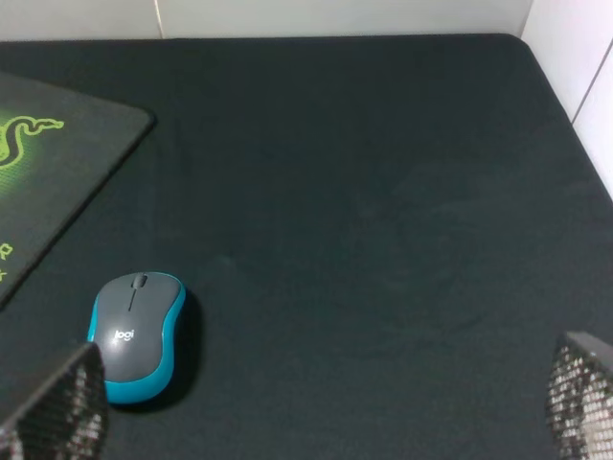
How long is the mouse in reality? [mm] around 87 mm
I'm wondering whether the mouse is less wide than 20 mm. no
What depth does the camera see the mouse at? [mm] around 378 mm
